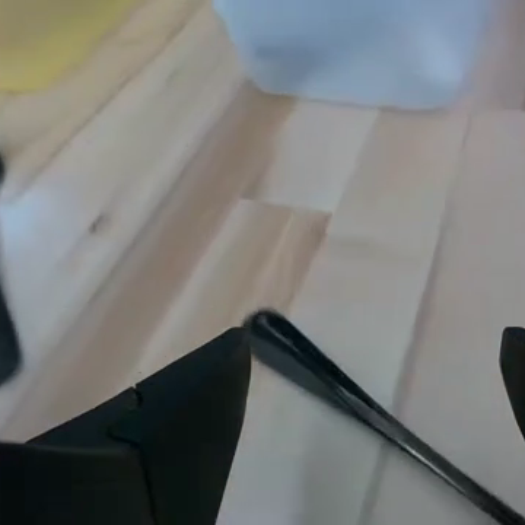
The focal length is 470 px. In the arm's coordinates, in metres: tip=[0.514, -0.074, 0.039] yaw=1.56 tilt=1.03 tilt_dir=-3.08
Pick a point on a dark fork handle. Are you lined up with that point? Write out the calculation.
Dark fork handle: pixel (343, 394)
Where the gripper would land, going straight down: (382, 413)
Error right in the image ≈ -0.012 m
Error up in the image ≈ 0.007 m
Image right, in the arm's axes = (cos(yaw), sin(yaw)) = (cos(1.56), sin(1.56)) = (0.011, 1.000)
Image up, in the arm's axes = (-sin(yaw), cos(yaw)) = (-1.000, 0.011)
Move = error right × image right + error up × image up = -0.012 × (0.011, 1.000) + 0.007 × (-1.000, 0.011) = (-0.007, -0.012) m
Goal = tip + move = (0.514, -0.074) + (-0.007, -0.012) = (0.507, -0.086) m
Length of the move = √((-0.007)² + (-0.012)²) = 0.014 m
Lined up (within 0.02 m)? 0.014 < 0.02, so yes
